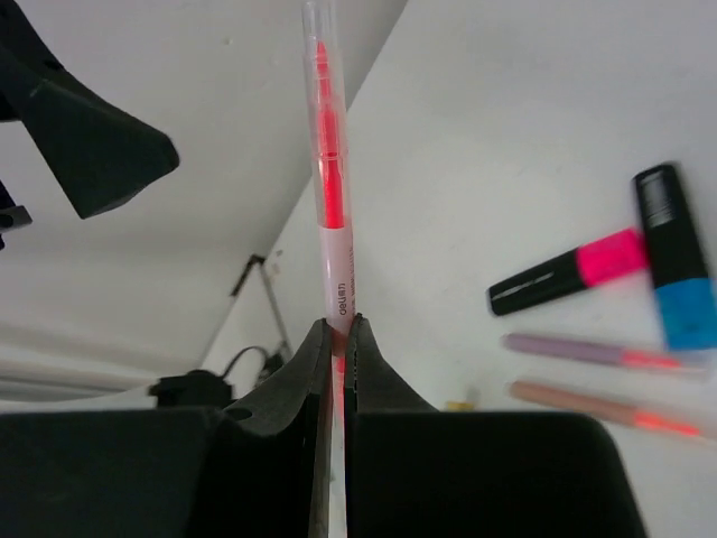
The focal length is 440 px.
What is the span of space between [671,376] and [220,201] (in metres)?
0.604

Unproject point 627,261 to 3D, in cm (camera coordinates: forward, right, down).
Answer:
(24.7, 15.1, -0.6)

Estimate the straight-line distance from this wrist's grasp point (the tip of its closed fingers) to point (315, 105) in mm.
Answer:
72

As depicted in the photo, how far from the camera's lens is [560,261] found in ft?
0.917

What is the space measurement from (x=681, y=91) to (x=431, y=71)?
269 millimetres

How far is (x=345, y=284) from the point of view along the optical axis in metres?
0.132

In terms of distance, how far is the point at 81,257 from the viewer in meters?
0.648

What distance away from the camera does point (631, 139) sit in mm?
277

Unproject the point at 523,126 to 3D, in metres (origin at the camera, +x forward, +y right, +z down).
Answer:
(0.352, 0.130, -0.117)

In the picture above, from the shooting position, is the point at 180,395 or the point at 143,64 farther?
the point at 143,64

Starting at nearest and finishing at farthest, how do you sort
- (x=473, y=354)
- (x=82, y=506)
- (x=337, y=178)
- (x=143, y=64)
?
(x=82, y=506)
(x=337, y=178)
(x=473, y=354)
(x=143, y=64)

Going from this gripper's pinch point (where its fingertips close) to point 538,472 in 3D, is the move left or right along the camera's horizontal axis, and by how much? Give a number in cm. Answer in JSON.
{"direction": "right", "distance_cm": 1.8}

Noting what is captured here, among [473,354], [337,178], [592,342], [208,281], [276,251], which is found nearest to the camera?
[337,178]

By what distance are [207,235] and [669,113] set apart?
610 millimetres

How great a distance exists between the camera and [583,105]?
0.313m

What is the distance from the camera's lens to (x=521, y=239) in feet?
1.070

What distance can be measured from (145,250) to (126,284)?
6.9 cm

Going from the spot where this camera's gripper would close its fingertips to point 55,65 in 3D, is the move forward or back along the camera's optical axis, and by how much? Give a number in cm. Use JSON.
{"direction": "forward", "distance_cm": 4.4}

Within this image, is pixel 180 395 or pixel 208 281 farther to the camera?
pixel 208 281

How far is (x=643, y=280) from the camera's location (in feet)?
0.821

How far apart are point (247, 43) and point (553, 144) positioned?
426mm

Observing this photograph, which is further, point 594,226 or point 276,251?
point 276,251

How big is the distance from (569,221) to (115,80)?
0.544 metres

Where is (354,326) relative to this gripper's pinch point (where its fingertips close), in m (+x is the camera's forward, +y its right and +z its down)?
(-0.016, 0.003, -0.003)

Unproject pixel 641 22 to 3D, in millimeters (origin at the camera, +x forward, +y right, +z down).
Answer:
(293, 188, -167)

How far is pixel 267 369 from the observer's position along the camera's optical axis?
0.591 m

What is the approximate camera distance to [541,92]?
0.346 meters
